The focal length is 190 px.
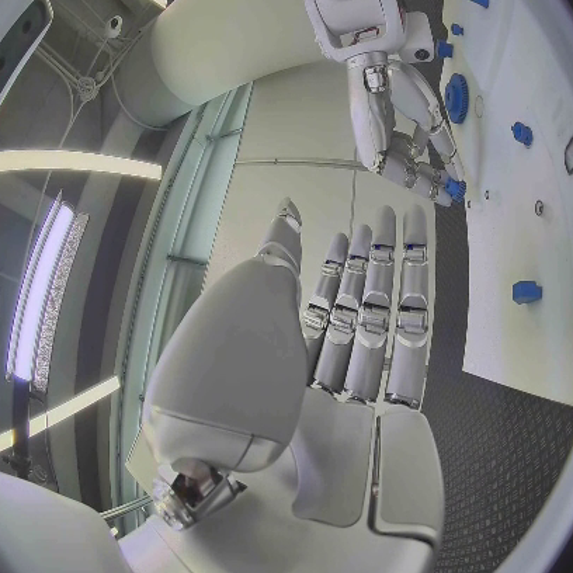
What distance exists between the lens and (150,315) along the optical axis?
65.41 inches

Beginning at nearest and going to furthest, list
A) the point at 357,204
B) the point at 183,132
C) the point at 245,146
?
the point at 357,204 < the point at 245,146 < the point at 183,132

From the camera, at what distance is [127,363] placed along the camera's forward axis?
4.697ft

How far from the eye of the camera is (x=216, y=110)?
1771 mm

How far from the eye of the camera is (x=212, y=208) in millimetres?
1635

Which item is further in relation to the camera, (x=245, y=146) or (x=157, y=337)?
(x=157, y=337)

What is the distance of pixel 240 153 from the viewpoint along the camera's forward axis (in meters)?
1.19

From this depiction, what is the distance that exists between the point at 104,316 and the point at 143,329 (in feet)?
1.40

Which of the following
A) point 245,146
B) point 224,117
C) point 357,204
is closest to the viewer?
point 357,204

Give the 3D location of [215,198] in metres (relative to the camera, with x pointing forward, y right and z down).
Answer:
(1.624, -0.662, -0.659)

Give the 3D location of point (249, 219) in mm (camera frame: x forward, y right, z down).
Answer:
(1120, -227, -328)

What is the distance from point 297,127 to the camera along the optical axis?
1079 mm

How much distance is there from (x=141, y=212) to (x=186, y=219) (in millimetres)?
480

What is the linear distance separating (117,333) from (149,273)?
1.881 feet

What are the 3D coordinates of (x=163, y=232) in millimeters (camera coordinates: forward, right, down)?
(1614, -1222, -425)

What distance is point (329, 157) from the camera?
1.00 metres

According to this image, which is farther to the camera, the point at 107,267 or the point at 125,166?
the point at 107,267

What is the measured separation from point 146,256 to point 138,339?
2.252ft

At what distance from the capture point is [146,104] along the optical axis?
1.09 meters

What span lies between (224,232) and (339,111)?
3.265ft

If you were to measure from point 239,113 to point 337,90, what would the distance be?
120.7 centimetres

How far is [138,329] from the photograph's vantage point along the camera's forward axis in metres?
1.52

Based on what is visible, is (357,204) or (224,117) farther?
(224,117)
